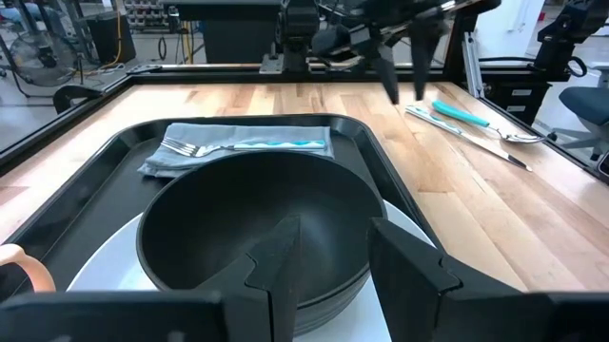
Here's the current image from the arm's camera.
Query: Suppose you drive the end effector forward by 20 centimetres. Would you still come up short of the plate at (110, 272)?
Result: No
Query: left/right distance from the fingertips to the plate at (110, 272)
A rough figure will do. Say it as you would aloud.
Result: Left fifteen centimetres
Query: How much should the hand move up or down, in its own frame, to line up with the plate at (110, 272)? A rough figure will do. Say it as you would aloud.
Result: Down nine centimetres
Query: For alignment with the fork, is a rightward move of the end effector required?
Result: No
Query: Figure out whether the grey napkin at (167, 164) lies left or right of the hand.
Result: Left
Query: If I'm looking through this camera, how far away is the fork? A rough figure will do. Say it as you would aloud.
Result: Thirty-nine centimetres
